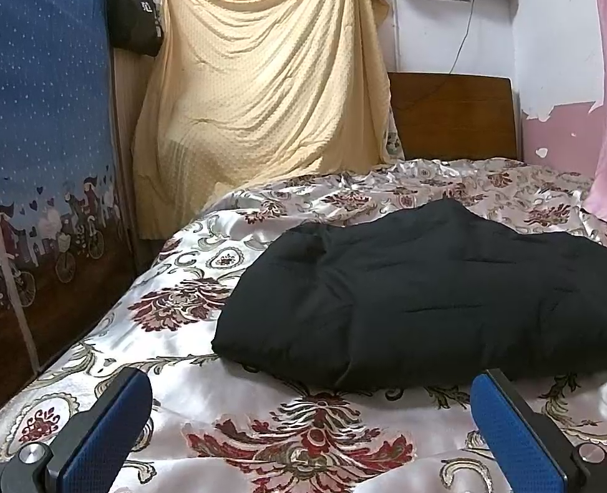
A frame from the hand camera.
camera-to-spot at (71, 334) distance	97.8 cm.
distance from the black jacket at (449, 296) to the spot at (186, 237)	56.6 cm.
d_depth(the black jacket at (449, 296), the spot at (486, 492))	18.0 cm.
farthest of the spot at (186, 237) and the spot at (279, 456)	The spot at (186, 237).
depth to the spot at (11, 268)	75.0 cm.
